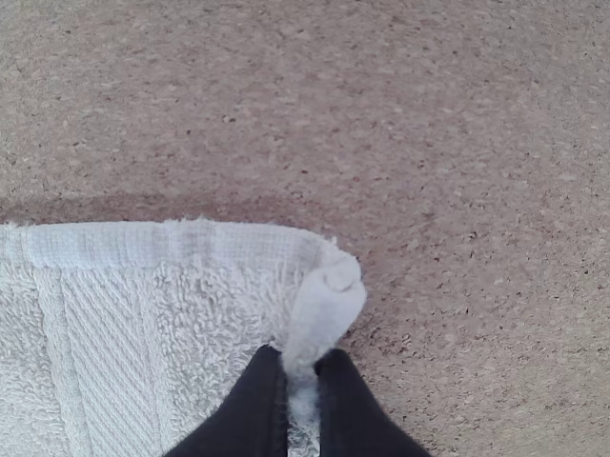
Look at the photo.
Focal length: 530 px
range the towel at (191, 314) to point (251, 63): 49 millimeters
measured depth of point (449, 231): 99 millimeters
viewer distance to the towel at (191, 314): 97 millimeters
dist point (522, 333) to point (335, 94): 64 millimeters
point (251, 63) depth (from camera): 91 millimeters
point (249, 147) depth estimate: 94 millimeters
